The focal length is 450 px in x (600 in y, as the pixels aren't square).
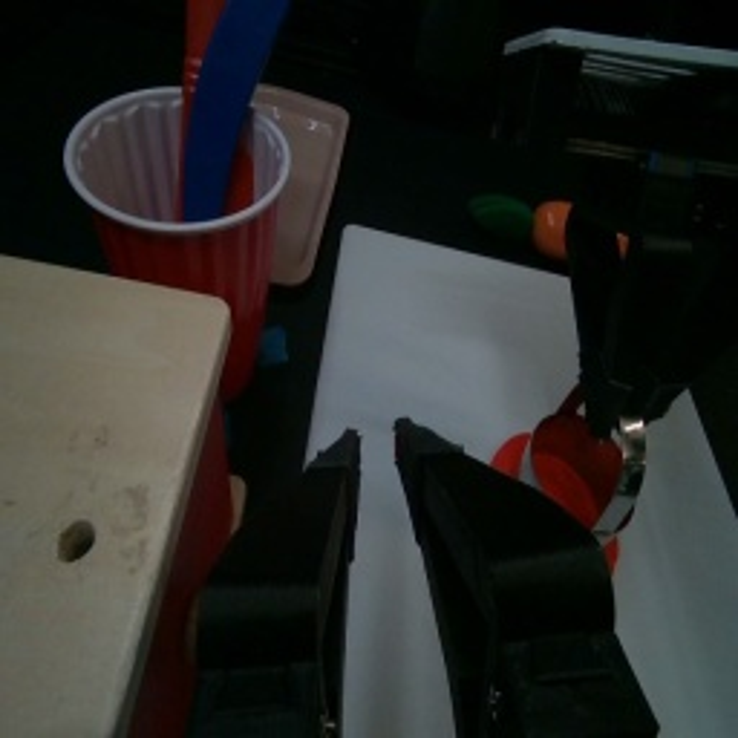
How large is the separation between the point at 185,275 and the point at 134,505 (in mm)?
89

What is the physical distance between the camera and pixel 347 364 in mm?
293

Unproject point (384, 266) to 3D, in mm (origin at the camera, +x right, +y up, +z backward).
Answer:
(12, 60, -346)

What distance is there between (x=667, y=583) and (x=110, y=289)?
0.291 meters

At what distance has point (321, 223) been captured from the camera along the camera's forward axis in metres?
0.349

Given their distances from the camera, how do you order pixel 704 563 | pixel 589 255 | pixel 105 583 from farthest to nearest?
pixel 704 563
pixel 589 255
pixel 105 583

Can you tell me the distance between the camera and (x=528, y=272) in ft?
1.212

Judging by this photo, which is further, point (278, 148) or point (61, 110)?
point (61, 110)

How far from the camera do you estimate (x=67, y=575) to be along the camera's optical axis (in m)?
0.102

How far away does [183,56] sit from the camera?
0.468 metres

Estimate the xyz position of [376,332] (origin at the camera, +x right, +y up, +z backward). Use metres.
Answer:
(0.005, 0.019, -0.311)

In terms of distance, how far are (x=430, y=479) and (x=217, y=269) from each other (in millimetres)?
123

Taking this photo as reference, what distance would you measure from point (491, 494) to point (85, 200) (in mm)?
159

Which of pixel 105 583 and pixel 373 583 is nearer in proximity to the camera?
pixel 105 583

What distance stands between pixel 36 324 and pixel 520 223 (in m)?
0.340

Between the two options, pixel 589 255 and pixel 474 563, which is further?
pixel 589 255

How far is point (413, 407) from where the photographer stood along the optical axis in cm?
28.3

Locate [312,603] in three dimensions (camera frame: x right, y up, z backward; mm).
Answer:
(-9, -27, -70)

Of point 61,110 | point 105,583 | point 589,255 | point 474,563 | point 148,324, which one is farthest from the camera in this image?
point 61,110

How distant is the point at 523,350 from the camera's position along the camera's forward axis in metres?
0.324

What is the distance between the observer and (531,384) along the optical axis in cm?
30.8

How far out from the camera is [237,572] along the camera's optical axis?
0.074 meters

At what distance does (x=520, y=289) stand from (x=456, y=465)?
27.6 centimetres
